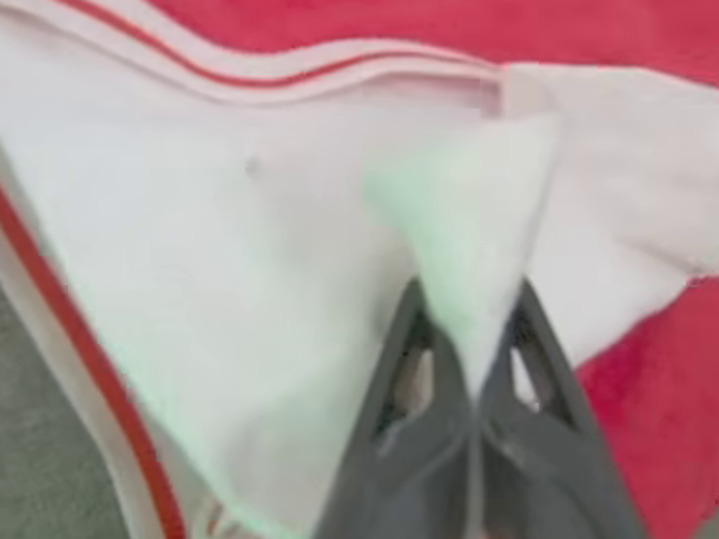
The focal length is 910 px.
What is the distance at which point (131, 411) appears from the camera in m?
0.157

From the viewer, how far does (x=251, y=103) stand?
164mm

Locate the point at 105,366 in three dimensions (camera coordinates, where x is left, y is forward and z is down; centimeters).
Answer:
(4.1, 15.7, 1.5)

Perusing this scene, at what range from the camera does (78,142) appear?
150 mm

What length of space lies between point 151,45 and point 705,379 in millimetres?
142

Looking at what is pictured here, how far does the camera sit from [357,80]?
17.7 cm

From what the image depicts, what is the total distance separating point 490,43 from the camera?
205 mm

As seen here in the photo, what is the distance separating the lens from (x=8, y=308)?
16.0 cm

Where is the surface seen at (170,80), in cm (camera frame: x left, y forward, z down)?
(3.3, 16.0, -3.3)

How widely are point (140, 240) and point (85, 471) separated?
3.9 cm

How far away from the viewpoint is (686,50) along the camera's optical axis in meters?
0.242

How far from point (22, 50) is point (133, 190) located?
29mm

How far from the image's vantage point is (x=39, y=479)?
6.09 inches

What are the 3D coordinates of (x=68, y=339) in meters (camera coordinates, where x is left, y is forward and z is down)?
(0.047, 0.158, 0.011)

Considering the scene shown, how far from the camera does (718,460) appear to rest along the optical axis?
206mm
